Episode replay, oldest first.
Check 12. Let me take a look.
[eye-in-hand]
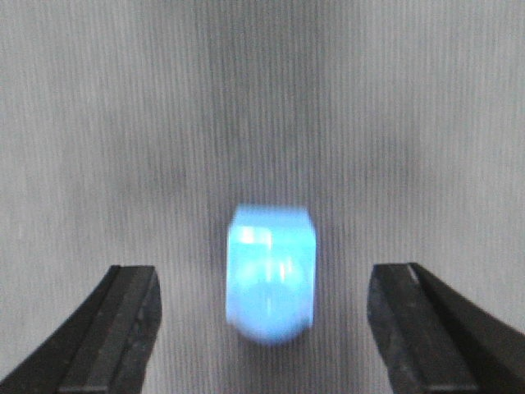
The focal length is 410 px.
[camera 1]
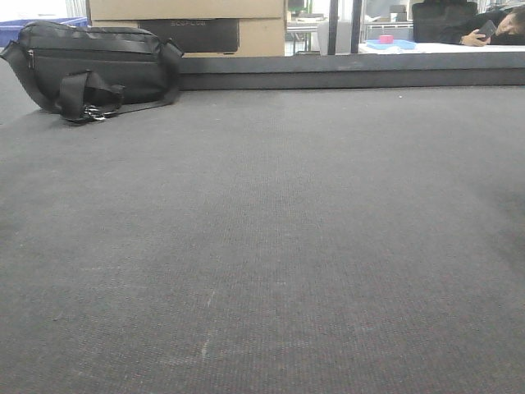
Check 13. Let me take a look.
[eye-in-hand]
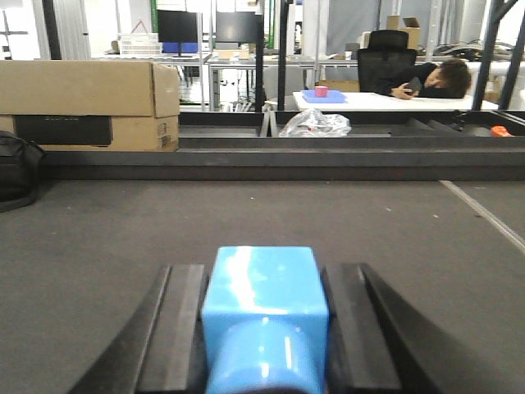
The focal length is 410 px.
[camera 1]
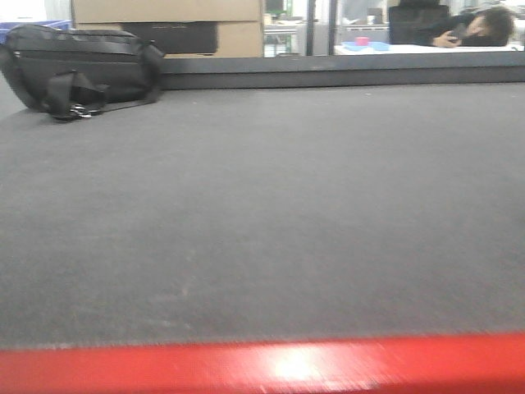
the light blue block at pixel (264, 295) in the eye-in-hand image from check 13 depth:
0.09 meters
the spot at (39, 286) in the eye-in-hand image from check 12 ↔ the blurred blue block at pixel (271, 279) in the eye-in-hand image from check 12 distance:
0.12 meters
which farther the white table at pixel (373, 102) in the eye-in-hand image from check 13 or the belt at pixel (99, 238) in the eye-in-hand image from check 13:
The white table
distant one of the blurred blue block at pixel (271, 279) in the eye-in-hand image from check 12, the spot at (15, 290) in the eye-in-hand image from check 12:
The spot at (15, 290) in the eye-in-hand image from check 12
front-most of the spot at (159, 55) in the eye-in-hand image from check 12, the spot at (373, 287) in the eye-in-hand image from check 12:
The spot at (373, 287) in the eye-in-hand image from check 12
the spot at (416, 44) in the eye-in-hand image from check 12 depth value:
0.16 meters
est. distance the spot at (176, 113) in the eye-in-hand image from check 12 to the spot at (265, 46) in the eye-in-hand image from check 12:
0.05 meters
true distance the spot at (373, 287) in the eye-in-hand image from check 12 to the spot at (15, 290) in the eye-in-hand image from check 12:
0.16 meters
